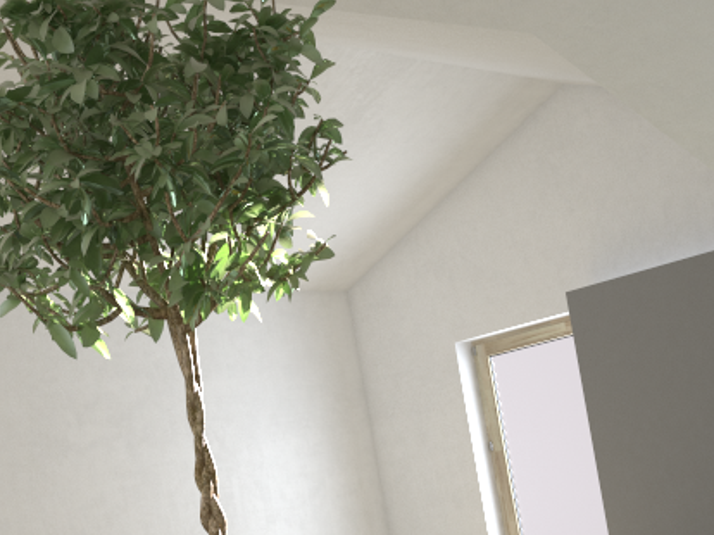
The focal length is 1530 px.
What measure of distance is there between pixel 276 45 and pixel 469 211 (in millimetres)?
8550

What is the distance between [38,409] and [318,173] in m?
7.46

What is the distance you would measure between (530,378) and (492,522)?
1105mm

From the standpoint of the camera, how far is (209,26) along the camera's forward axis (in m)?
2.85

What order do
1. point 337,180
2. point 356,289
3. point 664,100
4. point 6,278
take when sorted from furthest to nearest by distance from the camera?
point 356,289
point 337,180
point 664,100
point 6,278

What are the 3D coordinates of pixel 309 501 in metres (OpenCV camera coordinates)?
(-0.36, 1.73, 11.31)

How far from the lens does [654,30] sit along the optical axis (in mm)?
6244

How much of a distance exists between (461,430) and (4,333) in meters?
3.47

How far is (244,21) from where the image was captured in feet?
9.37

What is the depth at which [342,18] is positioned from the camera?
676 centimetres

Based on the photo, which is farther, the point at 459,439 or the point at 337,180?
the point at 459,439

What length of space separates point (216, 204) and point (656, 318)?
24.3ft

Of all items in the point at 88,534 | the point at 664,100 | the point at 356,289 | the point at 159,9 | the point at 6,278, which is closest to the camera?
the point at 159,9

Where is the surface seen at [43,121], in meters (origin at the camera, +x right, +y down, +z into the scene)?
(-0.49, -0.23, 2.49)

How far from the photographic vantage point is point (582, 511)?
427 inches

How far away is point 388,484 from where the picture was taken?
1184 centimetres

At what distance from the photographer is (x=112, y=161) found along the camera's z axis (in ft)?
8.70

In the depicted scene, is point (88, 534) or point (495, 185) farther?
point (495, 185)

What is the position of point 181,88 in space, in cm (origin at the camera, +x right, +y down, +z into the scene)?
(-29, -29, 263)

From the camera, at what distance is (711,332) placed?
955cm

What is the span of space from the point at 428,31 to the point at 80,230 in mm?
4567

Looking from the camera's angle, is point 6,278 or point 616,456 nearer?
point 6,278

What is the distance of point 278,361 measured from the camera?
11433 mm
